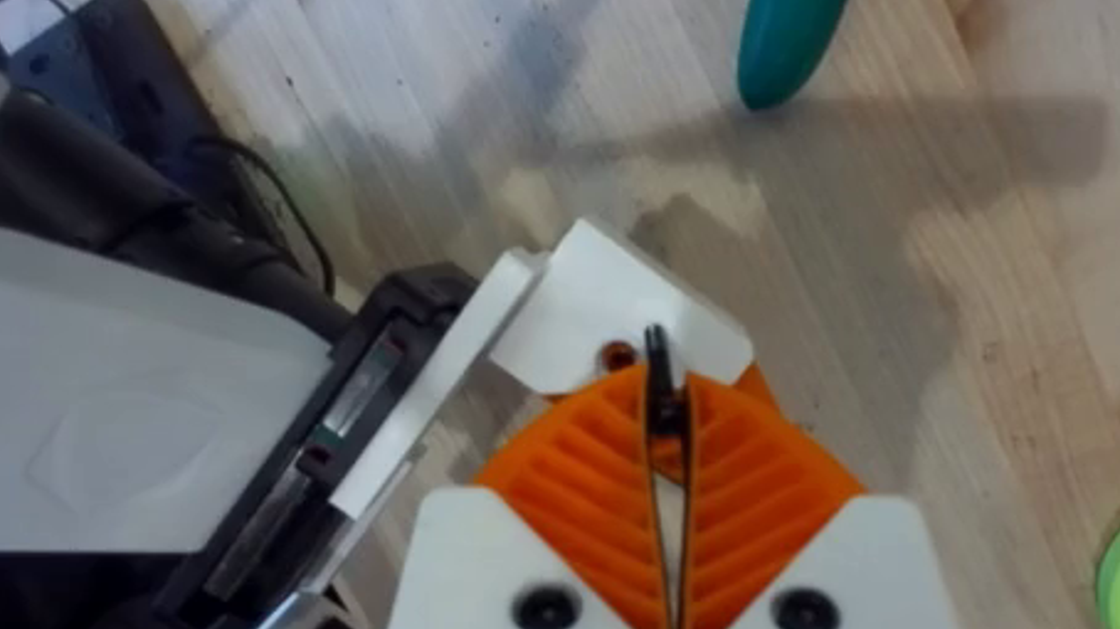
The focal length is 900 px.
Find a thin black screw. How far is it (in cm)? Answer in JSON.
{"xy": [659, 378], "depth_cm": 18.7}
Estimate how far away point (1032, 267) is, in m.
0.361
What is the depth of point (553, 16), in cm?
36.0
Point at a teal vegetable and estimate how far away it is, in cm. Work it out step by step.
Location: (795, 28)
Opposite edges: (746, 16), (832, 38)
Size in the image = √((832 - 746)² + (38 - 16)²) = 89 px
True size ≈ 3.3 cm
Distance = focal length · true size / size in the image = 900 · 3.3 / 89 = 33.4 cm
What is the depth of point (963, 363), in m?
0.374
